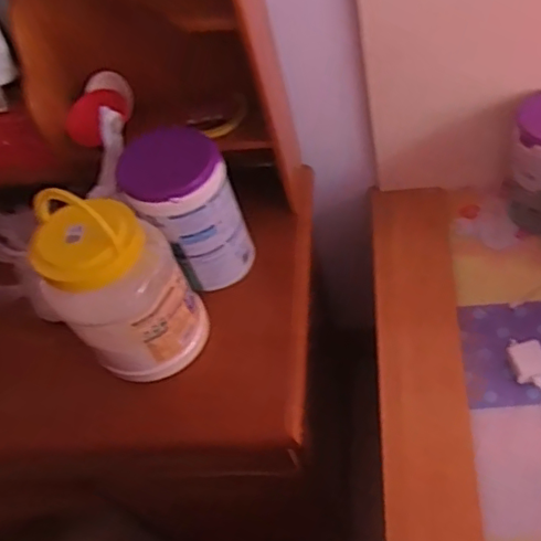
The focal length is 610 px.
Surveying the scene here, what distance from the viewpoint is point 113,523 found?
1426 mm

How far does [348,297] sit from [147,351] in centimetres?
58.7

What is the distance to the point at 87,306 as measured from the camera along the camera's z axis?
2.572ft

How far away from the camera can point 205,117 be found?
98.9cm

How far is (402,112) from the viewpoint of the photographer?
105.5cm

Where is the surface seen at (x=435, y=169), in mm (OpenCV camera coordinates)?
(304, -176, 1105)

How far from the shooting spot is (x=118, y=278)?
0.758 metres

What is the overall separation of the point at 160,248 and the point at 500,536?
0.558 metres

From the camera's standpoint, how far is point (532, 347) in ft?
2.826

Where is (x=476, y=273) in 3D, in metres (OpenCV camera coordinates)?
(0.353, 0.007, 1.007)

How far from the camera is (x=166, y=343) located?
2.712 feet

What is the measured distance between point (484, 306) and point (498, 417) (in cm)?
20.4

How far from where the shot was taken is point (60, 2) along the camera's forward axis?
0.935 m

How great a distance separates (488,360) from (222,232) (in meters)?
0.430

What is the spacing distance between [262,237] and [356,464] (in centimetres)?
58.8

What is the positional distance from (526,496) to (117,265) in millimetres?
584

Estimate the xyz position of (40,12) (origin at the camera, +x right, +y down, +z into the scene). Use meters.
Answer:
(-0.282, -0.323, 0.938)

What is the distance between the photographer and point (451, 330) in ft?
3.086
